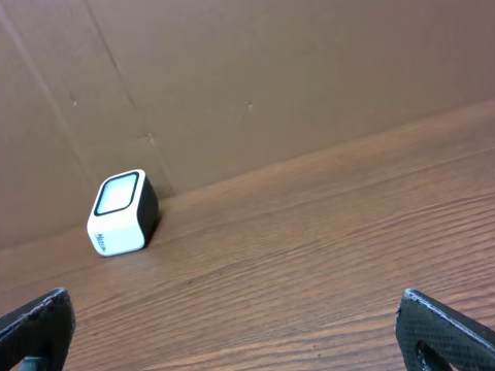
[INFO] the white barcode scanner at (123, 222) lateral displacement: 167 millimetres left.
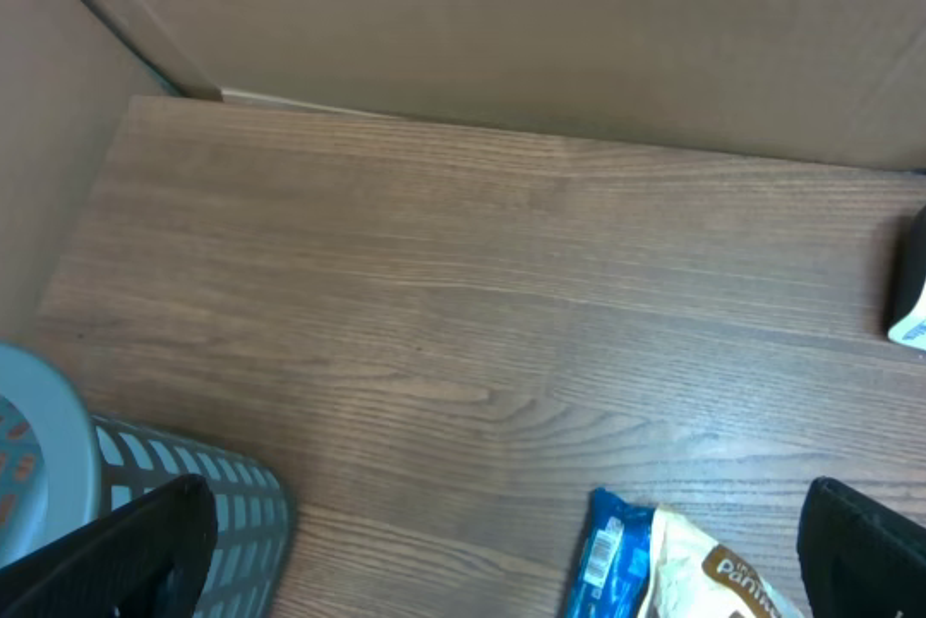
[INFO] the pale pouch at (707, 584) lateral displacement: 144 millimetres right.
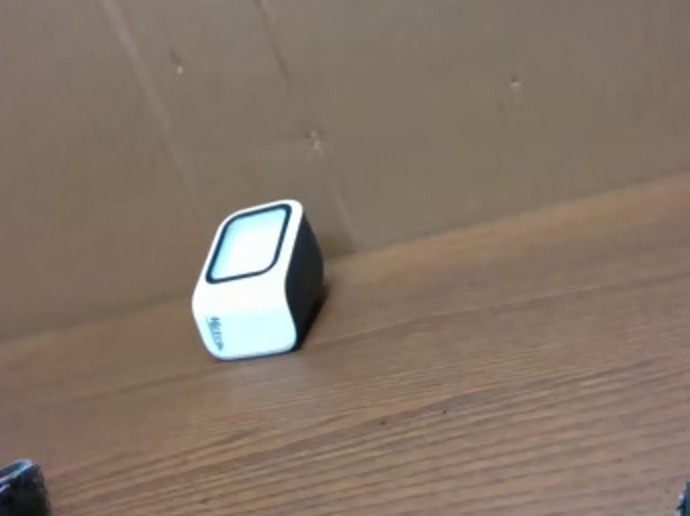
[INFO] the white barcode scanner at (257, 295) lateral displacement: 84 millimetres left.
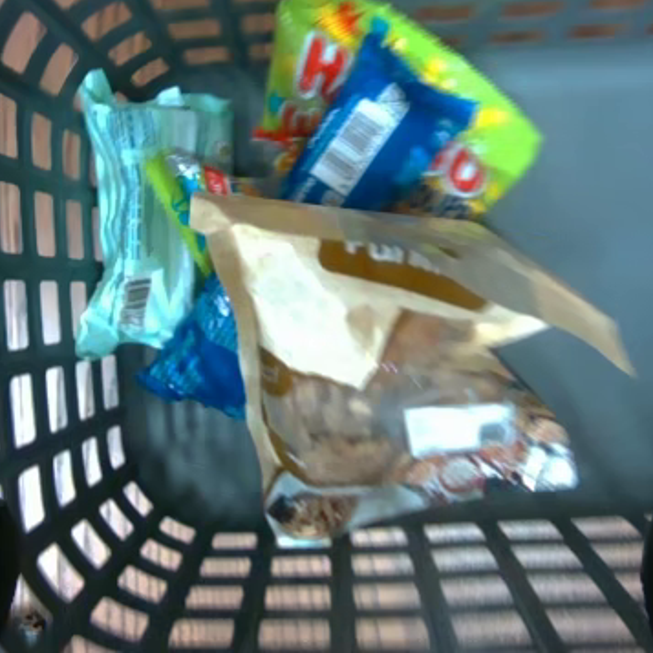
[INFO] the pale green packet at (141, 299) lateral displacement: 79 millimetres left.
